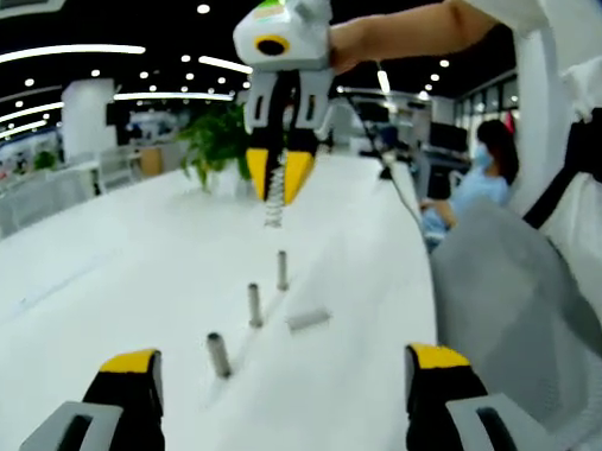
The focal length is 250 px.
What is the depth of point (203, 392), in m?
0.196
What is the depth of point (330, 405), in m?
0.184
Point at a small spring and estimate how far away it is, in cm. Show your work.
Location: (274, 203)
Edge pixels: (273, 227), (277, 165)
Size in the image = √((277 - 273)² + (227 - 165)²) = 62 px
Real size ≈ 5.6 cm
Depth = focal length · real size / size in the image = 250 · 5.6 / 62 = 22.6 cm
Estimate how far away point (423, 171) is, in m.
2.461
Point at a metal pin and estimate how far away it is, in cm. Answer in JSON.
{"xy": [216, 347], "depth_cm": 19.5}
